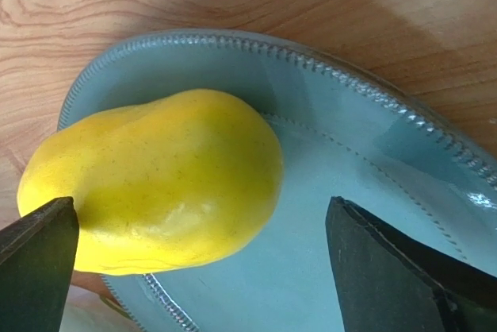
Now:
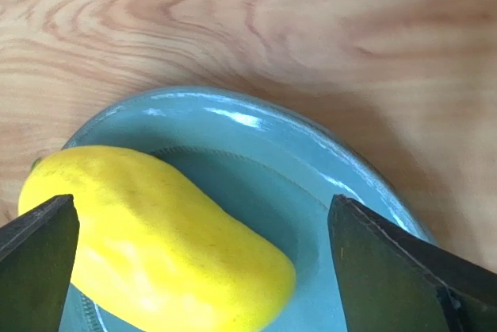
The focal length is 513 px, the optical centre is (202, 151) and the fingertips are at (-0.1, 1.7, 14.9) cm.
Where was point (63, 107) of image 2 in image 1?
[54, 96]
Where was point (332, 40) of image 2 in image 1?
out of view
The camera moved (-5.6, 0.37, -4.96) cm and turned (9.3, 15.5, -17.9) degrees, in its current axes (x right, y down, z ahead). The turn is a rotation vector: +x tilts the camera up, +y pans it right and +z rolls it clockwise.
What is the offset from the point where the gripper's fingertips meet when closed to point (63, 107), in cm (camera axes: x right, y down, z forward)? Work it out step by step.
Match in image 1: (54, 96)
Lens distortion: small
Without the rotation = (54, 96) rotated by (-9.3, -15.5, 17.9) degrees = (-94, 106)
Disparity in x = -94 - 63 = -157 px
Pixels from centre = -94 - 202 = -296 px
Depth = (focal length · move right - pixels from centre · move ahead) / disparity = (513 · (-5.6) - (-296) · (-4.96)) / (-157) = (-2872.8 - 1468.16) / (-157) = -4340.96 / (-157) = 27.6 cm
Right of the camera = (x - centre x) · depth / focal length = (63 - 202) · 27.6 / 513 = -7.5 cm
Down from the camera = (y - centre y) · depth / focal length = (107 - 151) · 27.6 / 513 = -2.4 cm
From the fingertips = (right, down, depth) - fingertips = (-7.5, -2.4, 27.6) - (-0.1, 1.7, 14.9) = (-7.4, -4.1, 12.7) cm
Between the fingers? no
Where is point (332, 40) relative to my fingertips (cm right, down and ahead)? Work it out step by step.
Match in image 1: out of view, so can't triangulate
Depth by eye ≈ 20.0 cm
Right of the camera = (x - centre x) · depth / focal length = (332 - 202) · 20.0 / 513 = 5.1 cm
Down from the camera = (y - centre y) · depth / focal length = (40 - 151) · 20.0 / 513 = -4.3 cm
From the fingertips = (right, down, depth) - fingertips = (5.1, -4.3, 20.0) - (-0.1, 1.7, 14.9) = (5.2, -6.0, 5.1) cm
Between the fingers? no
